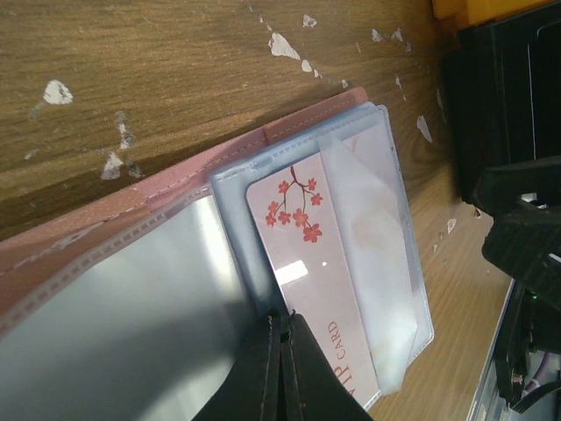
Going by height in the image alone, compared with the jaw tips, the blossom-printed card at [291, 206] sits higher.
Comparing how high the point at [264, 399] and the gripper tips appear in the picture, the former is lower.
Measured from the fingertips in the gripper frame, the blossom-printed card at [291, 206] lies 3mm to the right, 34mm up and 13mm forward.
